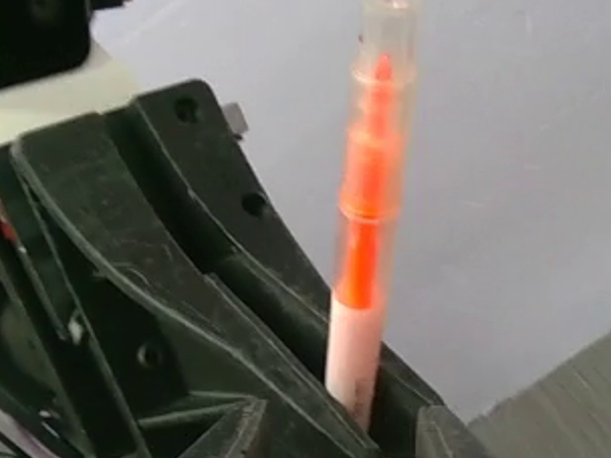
Operator: The spot at pixel <182, 45> or the spot at pixel <158, 414>: which one is nearer the camera?
Robot: The spot at pixel <158, 414>.
Operator: Which is closest to the camera between the spot at pixel <27, 61> and the spot at pixel <126, 245>?
Robot: The spot at pixel <126, 245>.
Operator: Estimate the camera's range to the spot at pixel <83, 53>.
Robot: About 9.0 inches.
